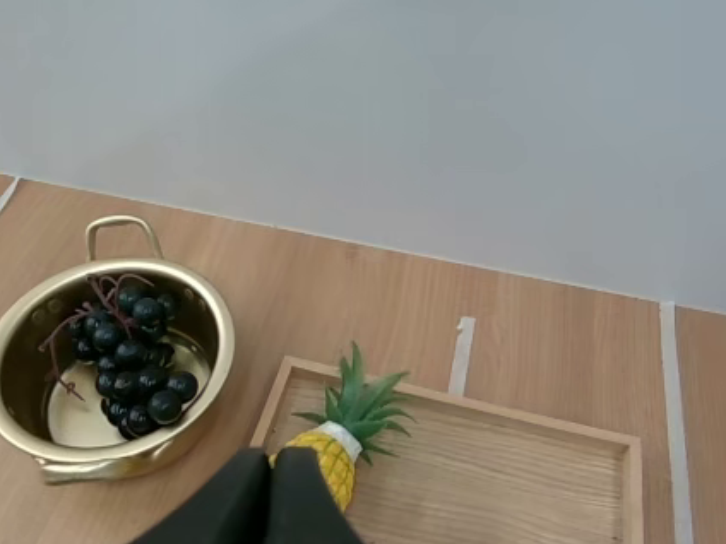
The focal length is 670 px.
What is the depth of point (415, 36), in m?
0.436
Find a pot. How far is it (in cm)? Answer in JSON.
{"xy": [17, 346], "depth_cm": 46.1}
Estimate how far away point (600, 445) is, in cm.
46.5
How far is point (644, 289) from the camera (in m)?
0.562
